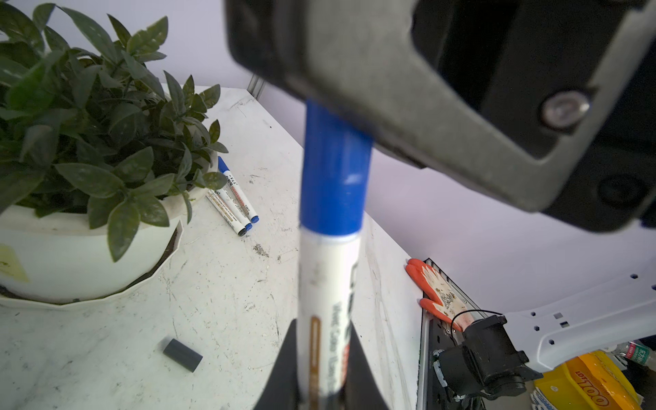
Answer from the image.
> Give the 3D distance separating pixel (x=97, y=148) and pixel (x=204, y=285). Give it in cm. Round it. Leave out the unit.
19
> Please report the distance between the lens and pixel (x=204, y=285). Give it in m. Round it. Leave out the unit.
0.28
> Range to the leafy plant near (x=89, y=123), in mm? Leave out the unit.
131
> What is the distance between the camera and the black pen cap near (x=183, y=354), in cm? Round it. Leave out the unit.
22
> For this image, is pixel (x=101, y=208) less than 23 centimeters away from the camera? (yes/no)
Yes.
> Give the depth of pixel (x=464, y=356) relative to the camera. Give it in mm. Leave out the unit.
378
